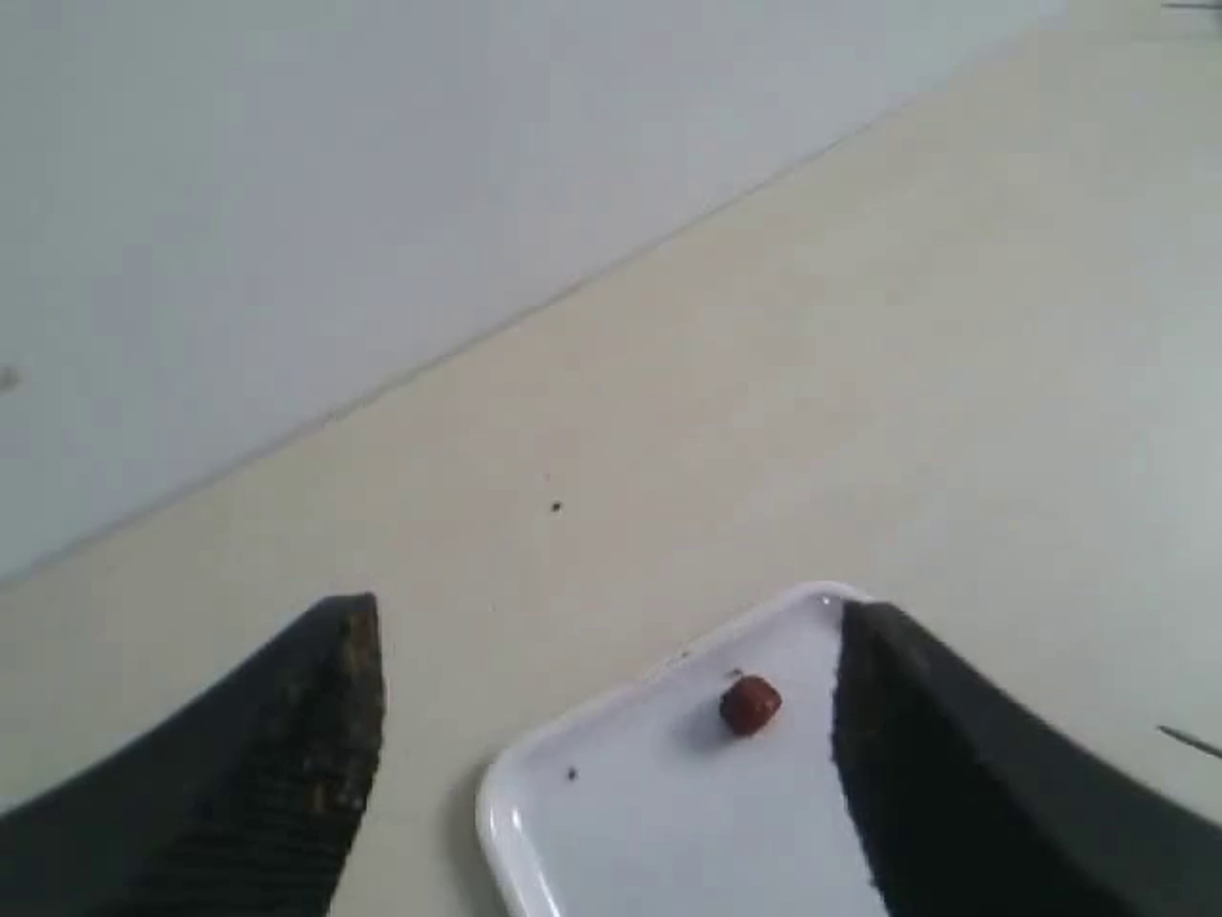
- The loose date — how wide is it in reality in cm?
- 2.4 cm
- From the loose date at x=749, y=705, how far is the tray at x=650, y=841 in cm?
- 6.5 cm
